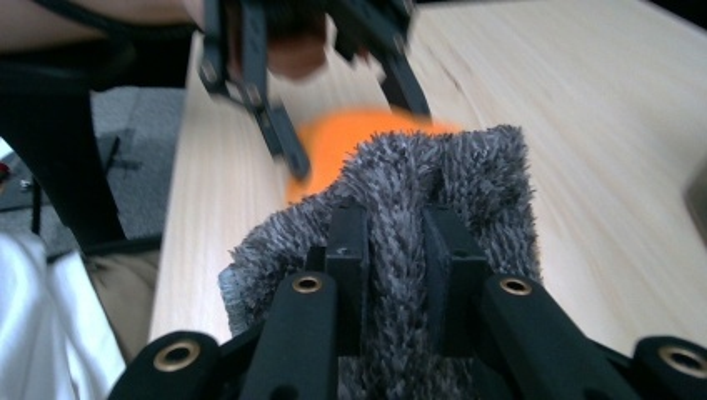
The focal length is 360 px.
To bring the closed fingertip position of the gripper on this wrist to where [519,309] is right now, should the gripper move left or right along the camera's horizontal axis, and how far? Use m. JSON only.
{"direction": "right", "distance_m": 0.019}

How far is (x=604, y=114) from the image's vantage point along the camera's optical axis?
0.329 m

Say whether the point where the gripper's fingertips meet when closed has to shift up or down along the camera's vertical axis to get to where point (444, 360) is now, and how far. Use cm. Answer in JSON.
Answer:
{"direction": "down", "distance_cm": 2.9}

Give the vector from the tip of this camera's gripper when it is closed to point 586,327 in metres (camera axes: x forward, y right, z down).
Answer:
(0.087, 0.120, 0.064)

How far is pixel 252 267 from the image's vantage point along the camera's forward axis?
3.17 inches

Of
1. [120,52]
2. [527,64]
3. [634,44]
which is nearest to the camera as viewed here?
[120,52]

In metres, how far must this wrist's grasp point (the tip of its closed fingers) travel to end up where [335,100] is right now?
0.254

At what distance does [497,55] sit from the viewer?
40.1cm

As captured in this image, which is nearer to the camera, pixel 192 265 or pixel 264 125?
pixel 264 125

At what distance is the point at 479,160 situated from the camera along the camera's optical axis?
8.6cm

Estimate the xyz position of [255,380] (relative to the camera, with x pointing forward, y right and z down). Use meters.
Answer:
(0.047, -0.013, 0.024)

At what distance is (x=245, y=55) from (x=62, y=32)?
0.236 m

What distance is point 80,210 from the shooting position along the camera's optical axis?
1.396ft

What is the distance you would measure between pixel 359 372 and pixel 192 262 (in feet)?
0.593

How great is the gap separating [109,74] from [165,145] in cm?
109.7

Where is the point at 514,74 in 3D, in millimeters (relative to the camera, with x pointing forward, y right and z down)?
(374, 167, -131)

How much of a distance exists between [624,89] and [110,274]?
510 millimetres

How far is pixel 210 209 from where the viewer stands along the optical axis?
0.256 metres

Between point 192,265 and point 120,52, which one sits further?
point 120,52

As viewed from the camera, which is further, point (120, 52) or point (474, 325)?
point (120, 52)

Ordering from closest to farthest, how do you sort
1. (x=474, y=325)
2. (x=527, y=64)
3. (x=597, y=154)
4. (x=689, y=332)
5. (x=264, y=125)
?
(x=474, y=325)
(x=264, y=125)
(x=689, y=332)
(x=597, y=154)
(x=527, y=64)

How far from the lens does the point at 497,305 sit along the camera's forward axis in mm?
62

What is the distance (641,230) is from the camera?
243mm

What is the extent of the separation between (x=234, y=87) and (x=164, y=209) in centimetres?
107.0

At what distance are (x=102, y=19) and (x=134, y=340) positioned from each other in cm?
25.1

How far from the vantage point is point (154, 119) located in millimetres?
1402

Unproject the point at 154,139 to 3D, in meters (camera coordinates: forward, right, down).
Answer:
(1.325, -0.732, -0.223)
